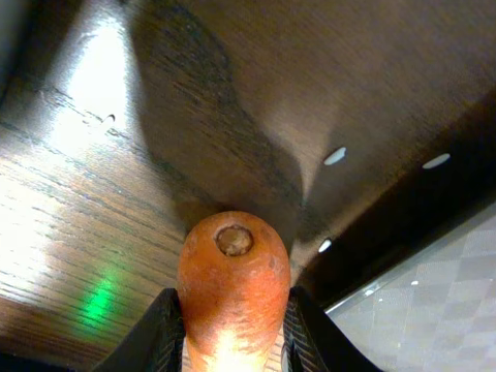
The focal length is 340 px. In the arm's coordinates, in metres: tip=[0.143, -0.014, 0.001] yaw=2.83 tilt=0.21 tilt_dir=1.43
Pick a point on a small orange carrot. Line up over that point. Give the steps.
Small orange carrot: pixel (233, 274)
Spot straight below the gripper: (231, 305)
Error right in the image ≈ 0.000 m
Error up in the image ≈ 0.023 m
Image right, in the arm's axes = (cos(yaw), sin(yaw)) = (cos(2.83), sin(2.83)) = (-0.952, 0.307)
Image up, in the arm's axes = (-sin(yaw), cos(yaw)) = (-0.307, -0.952)
Move = error right × image right + error up × image up = 0.000 × (-0.952, 0.307) + 0.023 × (-0.307, -0.952) = (-0.007, -0.022) m
Target = tip + move = (0.143, -0.014) + (-0.007, -0.022) = (0.136, -0.036) m
Length of the move = √((-0.007)² + (-0.022)²) = 0.023 m
Lined up already (within 0.02 m)? 0.023 ≥ 0.02, so no
